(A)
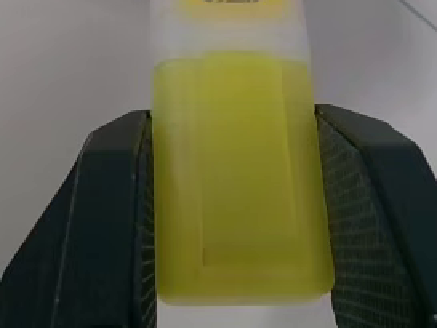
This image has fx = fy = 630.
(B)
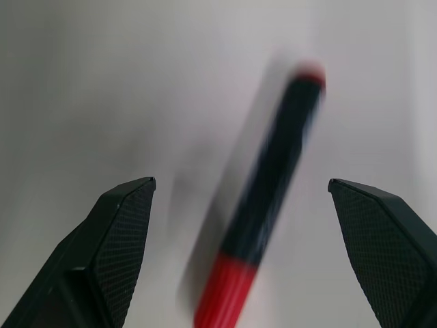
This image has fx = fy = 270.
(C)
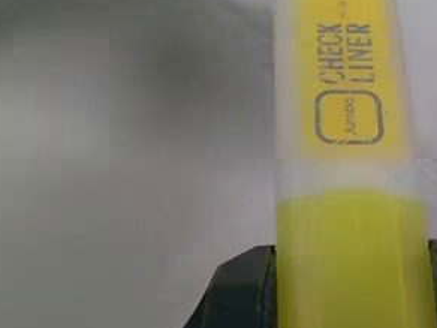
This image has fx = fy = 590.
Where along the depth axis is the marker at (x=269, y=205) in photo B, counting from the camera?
123 millimetres
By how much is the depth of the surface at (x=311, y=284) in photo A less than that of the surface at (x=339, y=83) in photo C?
21 millimetres
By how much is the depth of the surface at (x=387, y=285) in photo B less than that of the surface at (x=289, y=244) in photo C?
24 millimetres
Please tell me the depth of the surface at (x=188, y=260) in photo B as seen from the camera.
119 millimetres
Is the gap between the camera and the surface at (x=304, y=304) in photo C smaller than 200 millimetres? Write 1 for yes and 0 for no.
1
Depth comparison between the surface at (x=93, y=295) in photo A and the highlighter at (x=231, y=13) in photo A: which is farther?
the highlighter at (x=231, y=13) in photo A
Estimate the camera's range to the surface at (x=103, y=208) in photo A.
70 millimetres
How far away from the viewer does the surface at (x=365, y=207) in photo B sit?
77 millimetres
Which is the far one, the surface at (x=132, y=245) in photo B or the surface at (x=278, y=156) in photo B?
the surface at (x=278, y=156) in photo B
